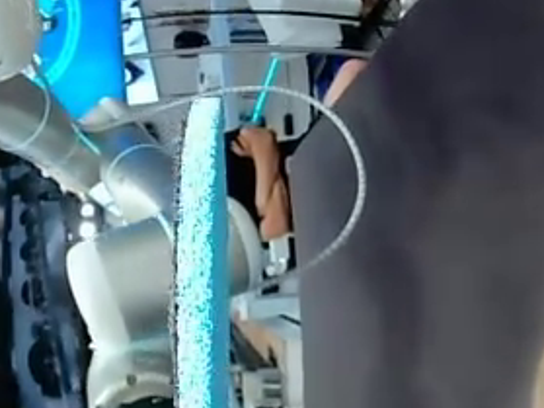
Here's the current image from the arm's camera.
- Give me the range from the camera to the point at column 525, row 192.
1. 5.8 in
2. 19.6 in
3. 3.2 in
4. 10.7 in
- 4.
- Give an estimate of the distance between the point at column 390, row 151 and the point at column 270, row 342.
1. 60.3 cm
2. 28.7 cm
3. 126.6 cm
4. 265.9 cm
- 4.
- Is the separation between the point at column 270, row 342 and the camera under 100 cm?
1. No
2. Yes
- 1.
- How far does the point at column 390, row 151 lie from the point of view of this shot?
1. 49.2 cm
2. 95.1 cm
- 1.
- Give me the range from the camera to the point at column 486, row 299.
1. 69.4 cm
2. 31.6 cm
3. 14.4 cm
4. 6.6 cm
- 2.
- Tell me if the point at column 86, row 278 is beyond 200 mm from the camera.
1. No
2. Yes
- 2.
